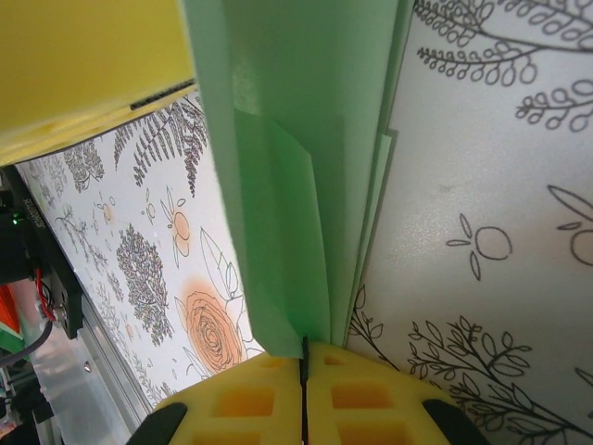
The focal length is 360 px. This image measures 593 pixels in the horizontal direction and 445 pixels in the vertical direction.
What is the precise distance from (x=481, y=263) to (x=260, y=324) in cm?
4.6

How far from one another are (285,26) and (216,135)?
24 millimetres

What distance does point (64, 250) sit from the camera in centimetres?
28.8

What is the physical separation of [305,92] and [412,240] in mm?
35

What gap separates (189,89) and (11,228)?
1.068ft

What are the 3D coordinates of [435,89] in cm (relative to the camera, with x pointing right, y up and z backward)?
(2.2, 2.2, -5.9)

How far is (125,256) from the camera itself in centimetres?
18.6

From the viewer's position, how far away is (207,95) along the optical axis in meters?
0.061

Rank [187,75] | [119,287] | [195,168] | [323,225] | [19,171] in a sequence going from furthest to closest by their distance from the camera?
[19,171]
[119,287]
[195,168]
[323,225]
[187,75]

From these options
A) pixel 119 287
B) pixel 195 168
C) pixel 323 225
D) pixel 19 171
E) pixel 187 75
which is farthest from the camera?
pixel 19 171

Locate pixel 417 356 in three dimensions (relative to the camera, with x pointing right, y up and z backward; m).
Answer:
(0.024, -0.028, -0.074)

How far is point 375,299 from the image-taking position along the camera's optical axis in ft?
0.257

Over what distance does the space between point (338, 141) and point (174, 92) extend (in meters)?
0.033

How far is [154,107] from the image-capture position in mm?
79

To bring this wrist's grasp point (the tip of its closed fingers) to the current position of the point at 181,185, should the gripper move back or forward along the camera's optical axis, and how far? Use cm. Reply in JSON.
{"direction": "forward", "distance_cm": 3.3}

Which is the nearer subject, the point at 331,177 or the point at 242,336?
the point at 331,177

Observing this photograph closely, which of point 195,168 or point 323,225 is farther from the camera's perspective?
point 195,168

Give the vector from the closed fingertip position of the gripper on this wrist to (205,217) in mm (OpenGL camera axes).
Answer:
(-32, 37, -27)

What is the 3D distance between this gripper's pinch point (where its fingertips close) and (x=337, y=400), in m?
0.024

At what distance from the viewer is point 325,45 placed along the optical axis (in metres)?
0.065

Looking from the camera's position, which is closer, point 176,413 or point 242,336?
point 176,413

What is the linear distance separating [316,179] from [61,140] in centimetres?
5.1

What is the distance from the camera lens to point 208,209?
118 millimetres

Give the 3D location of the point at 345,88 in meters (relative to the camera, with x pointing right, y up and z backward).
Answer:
(0.008, 0.025, -0.067)

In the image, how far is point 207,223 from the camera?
120 mm

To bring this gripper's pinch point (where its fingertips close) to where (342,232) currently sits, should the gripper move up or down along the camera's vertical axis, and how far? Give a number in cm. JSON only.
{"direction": "up", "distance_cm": 3.3}

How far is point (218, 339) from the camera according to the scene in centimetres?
13.5
